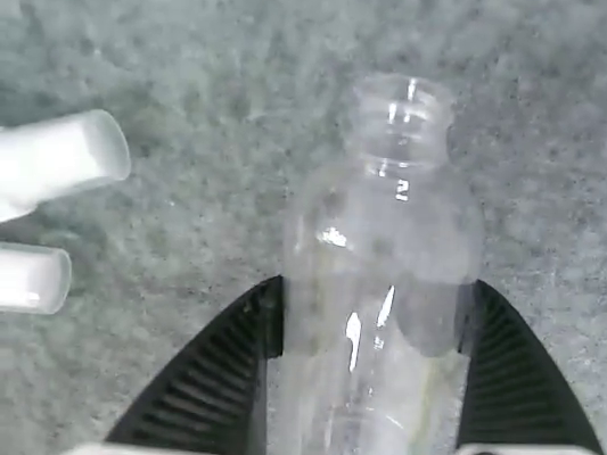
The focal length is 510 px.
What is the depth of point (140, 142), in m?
0.130
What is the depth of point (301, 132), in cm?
13.0
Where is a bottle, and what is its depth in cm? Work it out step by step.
Location: (383, 236)
Edge pixels: (284, 277), (473, 284)
Size in the image = √((473 - 284)² + (284 - 277)²) = 189 px
Real size ≈ 4.9 cm
Distance from the camera = focal length · real size / size in the image = 510 · 4.9 / 189 = 13.2 cm
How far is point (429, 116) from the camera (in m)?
0.124
